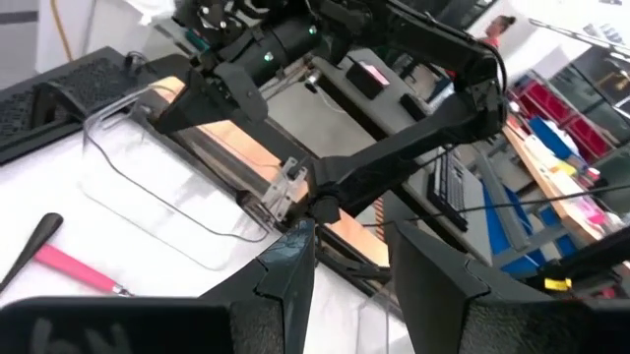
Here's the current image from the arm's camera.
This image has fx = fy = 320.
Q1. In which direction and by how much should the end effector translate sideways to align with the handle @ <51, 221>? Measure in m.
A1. 0.317 m to the left

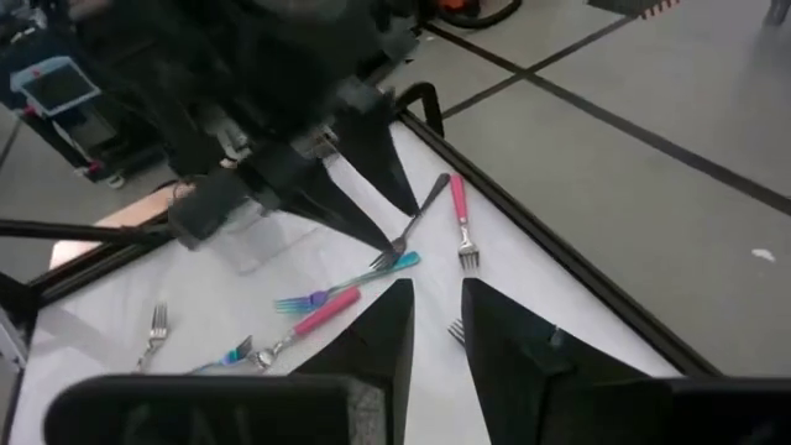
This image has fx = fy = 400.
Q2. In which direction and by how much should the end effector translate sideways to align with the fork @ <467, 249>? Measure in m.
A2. 0.083 m to the right

